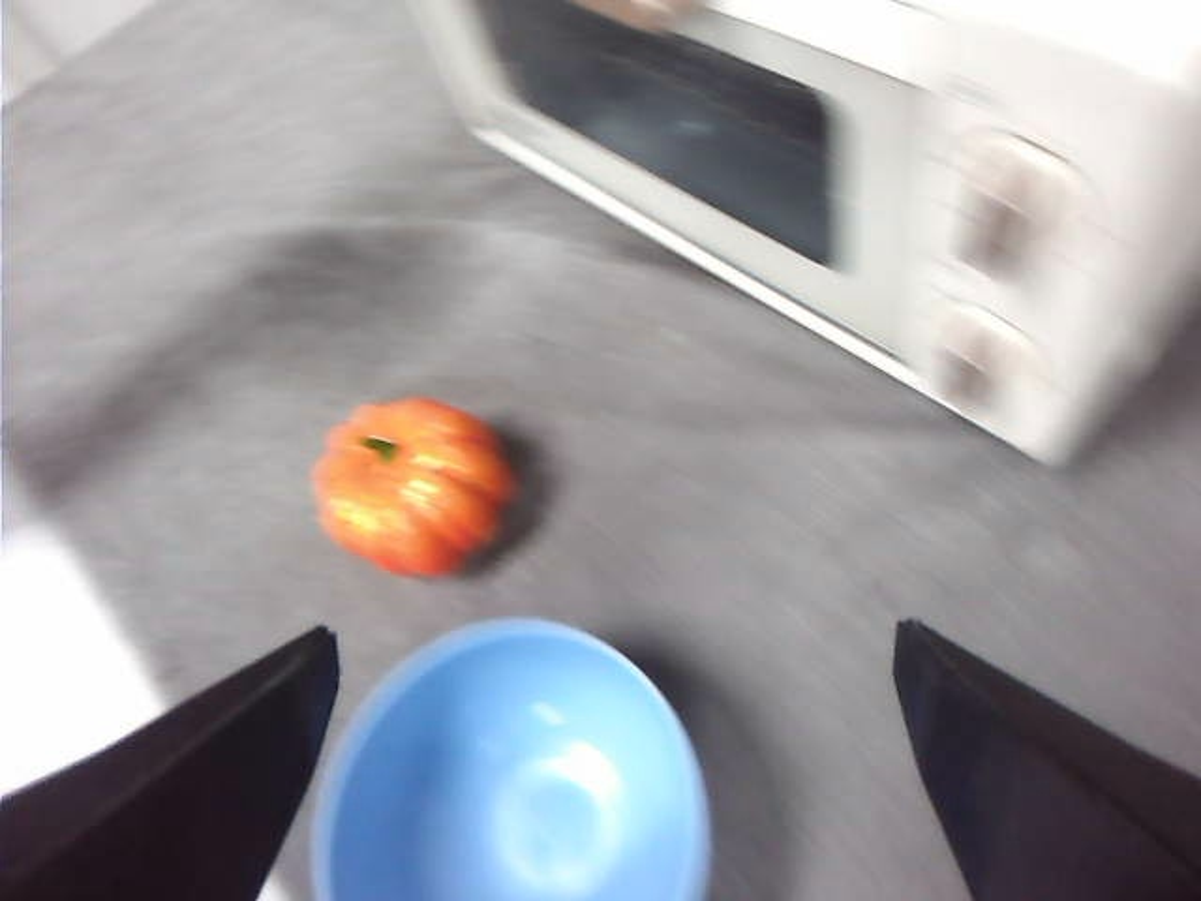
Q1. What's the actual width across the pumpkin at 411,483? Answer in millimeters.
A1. For the pumpkin at 411,483, the width is 89 mm.

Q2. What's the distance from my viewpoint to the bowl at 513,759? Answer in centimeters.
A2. The estimated depth of the bowl at 513,759 from the camera is 35.0 cm.

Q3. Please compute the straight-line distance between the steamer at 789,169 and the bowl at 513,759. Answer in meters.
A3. The bowl at 513,759 lies at a distance from the steamer at 789,169 of about 0.261 m.

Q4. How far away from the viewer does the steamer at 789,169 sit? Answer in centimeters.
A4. The steamer at 789,169 appears at a camera distance of 32.8 cm.

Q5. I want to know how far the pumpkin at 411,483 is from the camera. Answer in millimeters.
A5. The camera is separated from the pumpkin at 411,483 by 369 mm.

